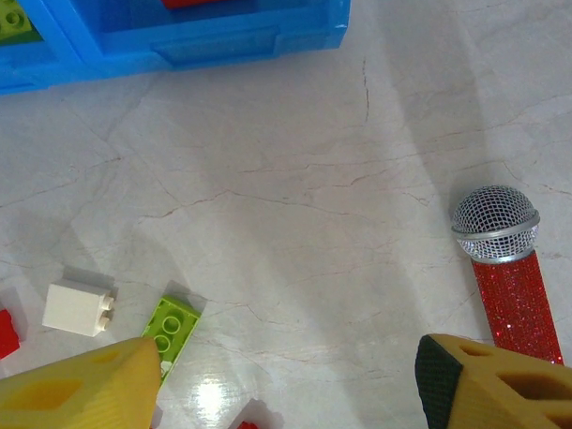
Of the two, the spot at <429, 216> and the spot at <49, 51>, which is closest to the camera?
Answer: The spot at <49, 51>, by the look of it.
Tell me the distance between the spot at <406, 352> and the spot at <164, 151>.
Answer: 236 millimetres
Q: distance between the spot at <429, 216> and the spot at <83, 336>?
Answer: About 275 millimetres, straight-line.
